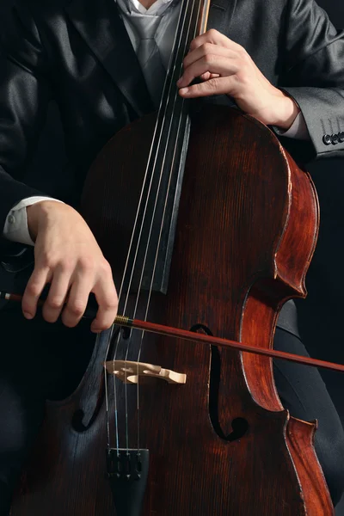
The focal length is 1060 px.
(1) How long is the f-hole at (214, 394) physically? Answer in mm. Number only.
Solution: 130
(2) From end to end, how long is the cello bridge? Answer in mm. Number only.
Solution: 90
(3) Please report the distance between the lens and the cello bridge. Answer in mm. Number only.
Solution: 1149
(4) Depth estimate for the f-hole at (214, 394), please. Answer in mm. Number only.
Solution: 1148
